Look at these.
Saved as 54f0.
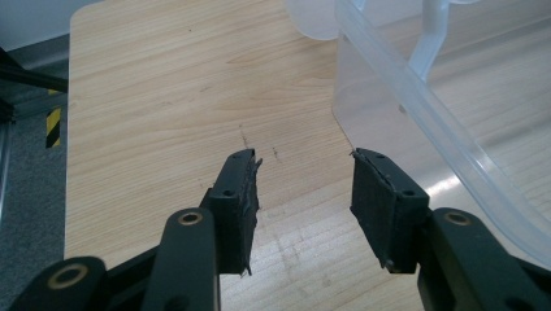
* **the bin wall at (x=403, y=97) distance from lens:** 12.9 cm
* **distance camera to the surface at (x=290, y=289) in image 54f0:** 17.8 cm
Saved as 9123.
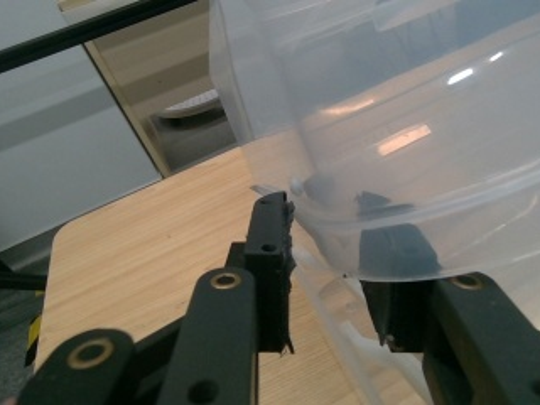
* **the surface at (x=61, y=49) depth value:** 88.4 cm
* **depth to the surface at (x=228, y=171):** 45.8 cm
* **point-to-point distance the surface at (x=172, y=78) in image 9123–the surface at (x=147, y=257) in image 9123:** 110.4 cm
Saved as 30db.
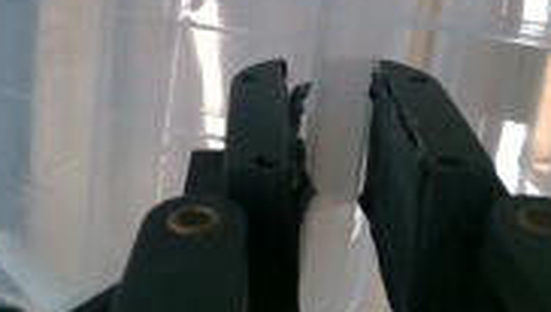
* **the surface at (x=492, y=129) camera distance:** 26.7 cm
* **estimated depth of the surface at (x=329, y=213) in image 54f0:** 20.1 cm
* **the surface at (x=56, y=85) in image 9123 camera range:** 119.4 cm
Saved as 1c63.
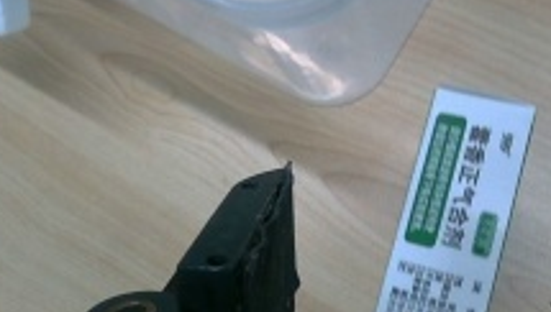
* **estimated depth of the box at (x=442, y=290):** 13.3 cm
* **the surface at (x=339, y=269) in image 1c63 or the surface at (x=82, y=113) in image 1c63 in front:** The surface at (x=339, y=269) in image 1c63
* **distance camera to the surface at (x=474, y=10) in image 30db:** 26.0 cm
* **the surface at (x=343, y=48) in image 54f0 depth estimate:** 18.7 cm
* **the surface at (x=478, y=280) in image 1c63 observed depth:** 13.1 cm
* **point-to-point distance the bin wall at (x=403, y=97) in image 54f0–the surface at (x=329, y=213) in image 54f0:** 10.1 cm
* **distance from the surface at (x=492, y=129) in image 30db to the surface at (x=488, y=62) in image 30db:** 2.7 cm
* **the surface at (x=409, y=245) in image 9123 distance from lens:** 7.5 cm
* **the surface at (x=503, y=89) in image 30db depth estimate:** 26.2 cm
